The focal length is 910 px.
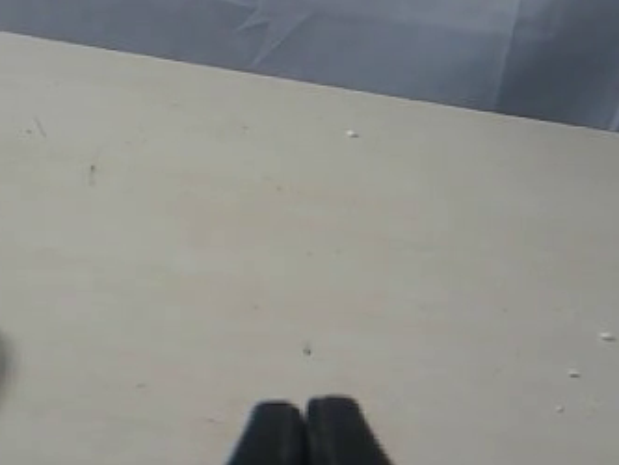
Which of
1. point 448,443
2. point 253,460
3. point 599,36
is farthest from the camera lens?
point 599,36

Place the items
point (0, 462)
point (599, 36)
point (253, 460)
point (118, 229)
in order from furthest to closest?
point (599, 36), point (118, 229), point (0, 462), point (253, 460)

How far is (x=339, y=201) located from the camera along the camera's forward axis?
531 mm

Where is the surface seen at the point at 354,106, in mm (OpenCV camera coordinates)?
(32, -89, 646)

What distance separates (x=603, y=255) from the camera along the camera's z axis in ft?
1.74

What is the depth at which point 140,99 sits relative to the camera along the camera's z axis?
0.60 metres

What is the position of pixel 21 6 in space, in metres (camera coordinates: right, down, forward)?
(-0.246, -0.193, 0.780)

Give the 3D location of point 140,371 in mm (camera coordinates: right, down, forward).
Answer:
(-71, 58, 382)

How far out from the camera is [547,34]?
74.9 cm

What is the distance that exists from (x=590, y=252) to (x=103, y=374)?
0.29 m

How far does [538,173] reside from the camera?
60.5 centimetres

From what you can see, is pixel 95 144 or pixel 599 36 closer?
pixel 95 144

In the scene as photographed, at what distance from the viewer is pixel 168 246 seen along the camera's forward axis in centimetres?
46.2

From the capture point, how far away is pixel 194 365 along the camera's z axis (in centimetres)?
39.1

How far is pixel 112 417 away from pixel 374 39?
48.7 centimetres

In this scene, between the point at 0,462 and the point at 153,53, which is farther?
the point at 153,53

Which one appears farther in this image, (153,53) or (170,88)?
(153,53)

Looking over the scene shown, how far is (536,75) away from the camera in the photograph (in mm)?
769

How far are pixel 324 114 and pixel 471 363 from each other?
0.26 metres

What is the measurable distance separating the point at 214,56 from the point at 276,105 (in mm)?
180

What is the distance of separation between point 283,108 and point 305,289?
20.7 cm

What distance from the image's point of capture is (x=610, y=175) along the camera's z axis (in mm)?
621

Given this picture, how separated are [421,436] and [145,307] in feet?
0.45
